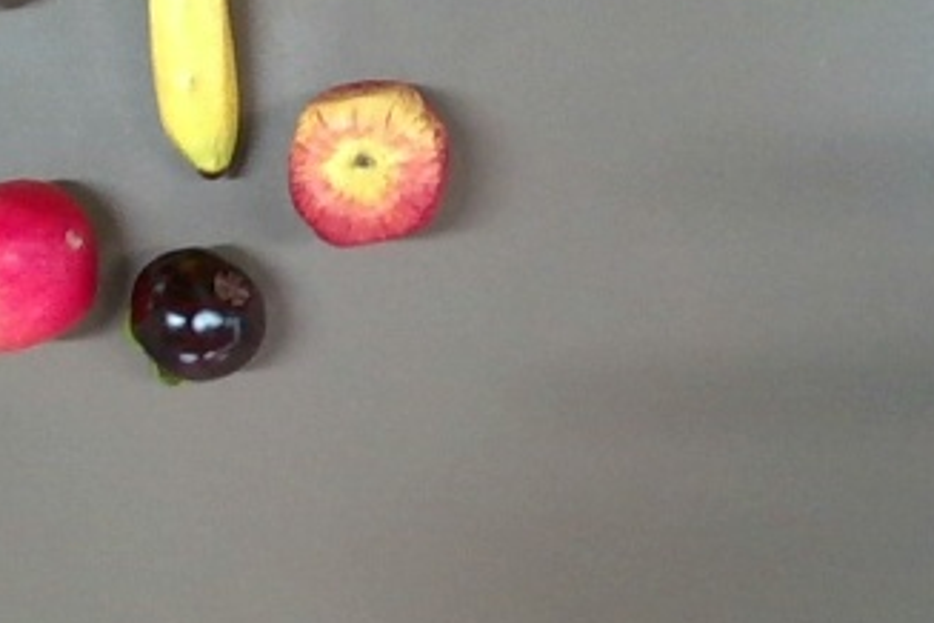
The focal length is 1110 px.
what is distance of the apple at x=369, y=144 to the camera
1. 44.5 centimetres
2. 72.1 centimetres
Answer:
1
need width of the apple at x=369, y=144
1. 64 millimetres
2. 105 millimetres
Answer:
1
